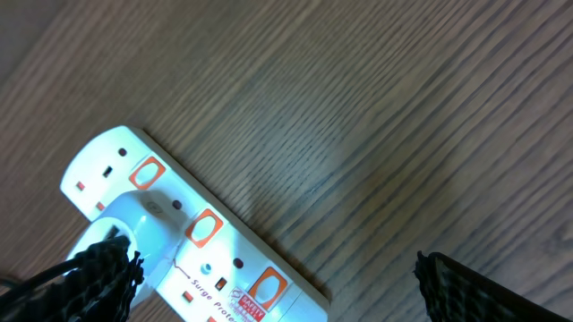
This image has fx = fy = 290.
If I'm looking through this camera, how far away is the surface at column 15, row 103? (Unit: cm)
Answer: 24.7 centimetres
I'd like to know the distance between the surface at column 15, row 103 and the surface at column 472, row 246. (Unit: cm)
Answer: 36.6 centimetres
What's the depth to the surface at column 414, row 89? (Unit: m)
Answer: 0.187 metres
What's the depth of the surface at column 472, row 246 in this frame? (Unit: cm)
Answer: 17.6 centimetres
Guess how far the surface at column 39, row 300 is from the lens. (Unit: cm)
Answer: 6.1 centimetres
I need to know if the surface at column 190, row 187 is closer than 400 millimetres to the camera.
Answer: Yes
